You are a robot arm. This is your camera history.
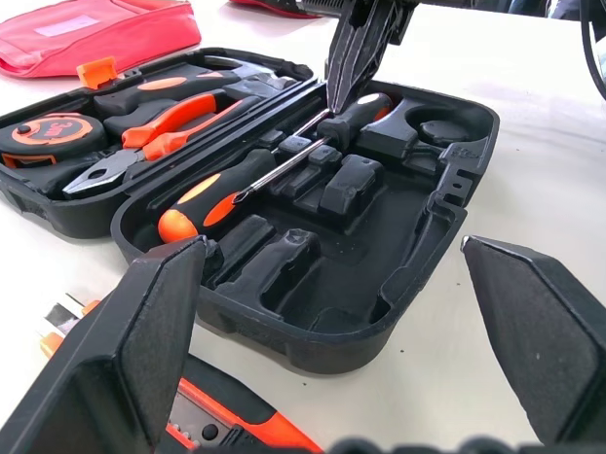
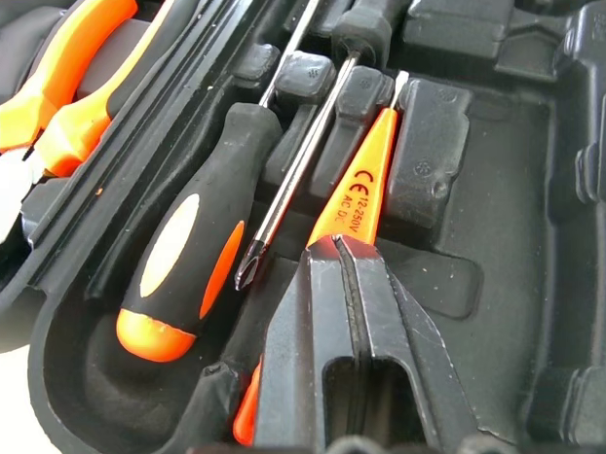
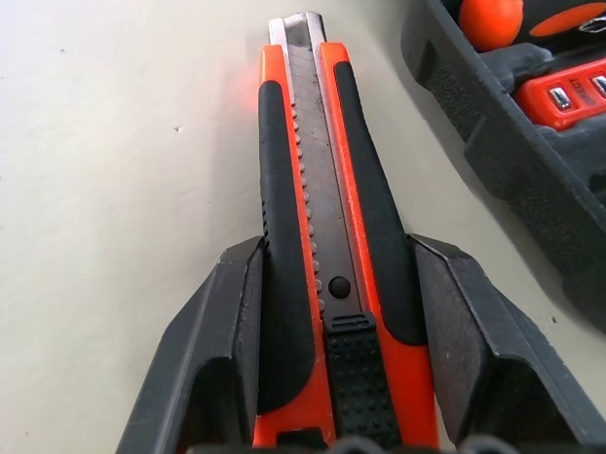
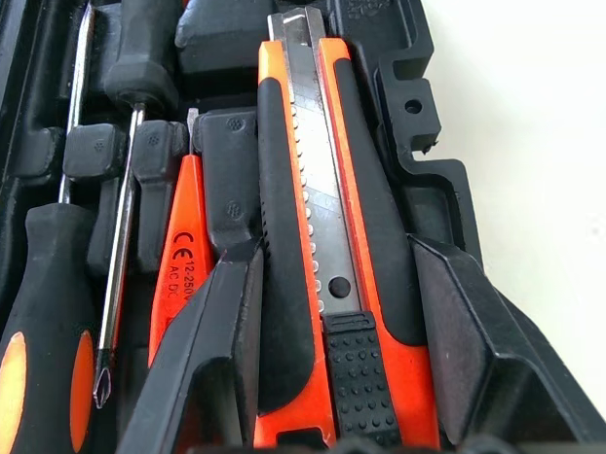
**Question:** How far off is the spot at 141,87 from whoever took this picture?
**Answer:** 126 mm

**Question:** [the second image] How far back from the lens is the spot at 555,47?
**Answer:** 135 mm

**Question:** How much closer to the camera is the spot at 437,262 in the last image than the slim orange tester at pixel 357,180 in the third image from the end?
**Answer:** 25 mm

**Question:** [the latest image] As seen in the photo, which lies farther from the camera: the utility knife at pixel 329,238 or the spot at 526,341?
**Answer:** the utility knife at pixel 329,238

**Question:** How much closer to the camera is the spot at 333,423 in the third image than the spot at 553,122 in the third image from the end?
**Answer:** 60 mm

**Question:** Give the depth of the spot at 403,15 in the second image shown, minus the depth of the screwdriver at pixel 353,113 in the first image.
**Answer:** -121 mm

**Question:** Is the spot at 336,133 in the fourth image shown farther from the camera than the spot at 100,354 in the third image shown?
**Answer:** yes

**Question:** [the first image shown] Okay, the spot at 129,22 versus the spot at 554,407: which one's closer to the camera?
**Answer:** the spot at 554,407

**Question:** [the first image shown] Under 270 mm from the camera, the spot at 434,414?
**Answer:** yes

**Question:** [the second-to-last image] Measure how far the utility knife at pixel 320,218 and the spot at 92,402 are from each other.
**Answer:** 67 mm

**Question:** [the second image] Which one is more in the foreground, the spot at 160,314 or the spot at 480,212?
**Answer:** the spot at 160,314

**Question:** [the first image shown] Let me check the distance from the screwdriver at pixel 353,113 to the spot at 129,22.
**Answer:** 289 mm

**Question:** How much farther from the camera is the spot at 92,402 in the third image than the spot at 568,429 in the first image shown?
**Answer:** 23 mm

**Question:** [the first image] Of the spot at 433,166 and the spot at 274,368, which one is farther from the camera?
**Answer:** the spot at 433,166

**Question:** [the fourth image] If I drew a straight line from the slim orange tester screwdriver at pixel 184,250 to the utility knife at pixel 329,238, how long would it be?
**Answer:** 40 mm

